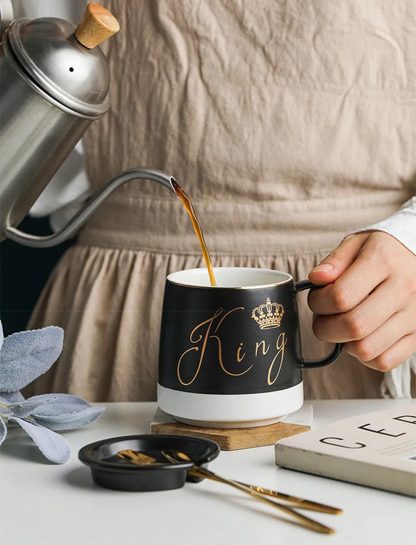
What distance separates the wooden coaster from the camera?
Answer:
29 inches.
Which of the surface at (323, 119) or the black ceramic mug @ (231, 347) is the shorter distance from the camera?
Answer:
The black ceramic mug @ (231, 347).
Of the two, the kettle lid @ (63, 63) and the gold spoon @ (268, 491), which is closest to the camera?
Answer:
The gold spoon is closer to the camera.
how far between the black ceramic lid @ (148, 473) and the black ceramic mug @ (231, 347)
Answer:
Approximately 5 inches.
Depth-wise, which is further back, the surface at (223, 218) or the surface at (188, 306)?
Answer:
I think the surface at (223, 218).
Distance, the wooden coaster @ (233, 434) to the gold spoon @ (268, 491)?
Answer:
About 4 inches.
Am I right that the surface at (266, 20) is closer to the camera than the black ceramic lid @ (148, 473), or not?
Answer:
No.
